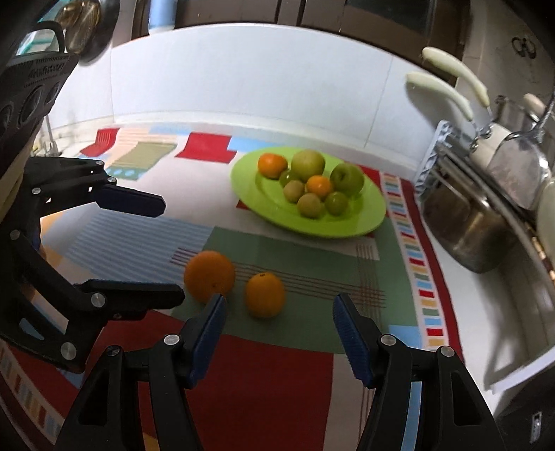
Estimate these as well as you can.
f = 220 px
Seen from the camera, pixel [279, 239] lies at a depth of 22.9 centimeters.
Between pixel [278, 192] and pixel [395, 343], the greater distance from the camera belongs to pixel [278, 192].
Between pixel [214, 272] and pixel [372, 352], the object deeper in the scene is pixel [214, 272].
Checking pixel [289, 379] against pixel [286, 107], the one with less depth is pixel [289, 379].
